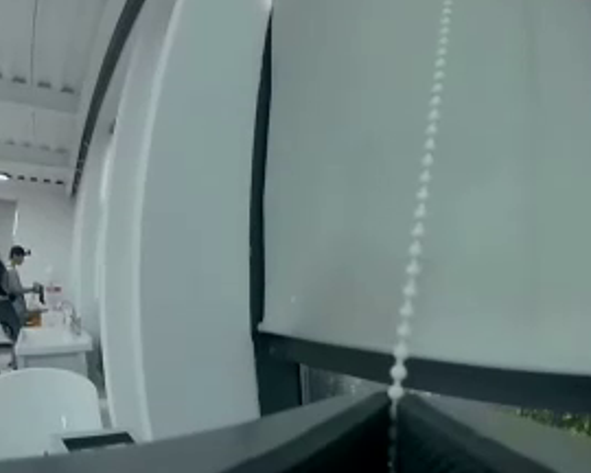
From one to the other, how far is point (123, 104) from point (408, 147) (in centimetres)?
147.1

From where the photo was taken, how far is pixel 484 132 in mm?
366

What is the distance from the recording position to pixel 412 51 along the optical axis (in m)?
0.47

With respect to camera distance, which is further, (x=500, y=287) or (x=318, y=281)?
(x=318, y=281)

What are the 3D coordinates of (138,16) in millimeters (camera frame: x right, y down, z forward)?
(-1002, -1269, 1789)

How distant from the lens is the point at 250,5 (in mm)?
811

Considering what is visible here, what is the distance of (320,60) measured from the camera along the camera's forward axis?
0.65 metres

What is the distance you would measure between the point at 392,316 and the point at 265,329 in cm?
35.8

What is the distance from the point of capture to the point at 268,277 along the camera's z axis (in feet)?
2.46

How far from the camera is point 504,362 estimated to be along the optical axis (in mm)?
336

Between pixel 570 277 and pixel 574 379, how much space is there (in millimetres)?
126

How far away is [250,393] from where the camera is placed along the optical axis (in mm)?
740

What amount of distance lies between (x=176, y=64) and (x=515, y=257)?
76.1 cm

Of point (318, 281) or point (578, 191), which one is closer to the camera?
point (578, 191)

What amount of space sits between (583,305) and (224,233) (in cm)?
67.5

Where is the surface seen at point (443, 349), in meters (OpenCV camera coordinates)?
(0.194, 0.157, 0.404)

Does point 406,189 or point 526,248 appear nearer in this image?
point 526,248

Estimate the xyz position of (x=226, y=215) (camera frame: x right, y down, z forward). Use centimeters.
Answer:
(-15.3, -4.5, 75.5)

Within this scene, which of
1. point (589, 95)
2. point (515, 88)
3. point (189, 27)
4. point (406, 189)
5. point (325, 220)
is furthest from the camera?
point (189, 27)

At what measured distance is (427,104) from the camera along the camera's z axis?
44.0 cm

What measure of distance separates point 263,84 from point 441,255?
25.01 inches

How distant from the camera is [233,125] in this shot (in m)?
0.78

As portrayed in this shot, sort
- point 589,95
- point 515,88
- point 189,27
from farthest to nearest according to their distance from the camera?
1. point 189,27
2. point 515,88
3. point 589,95
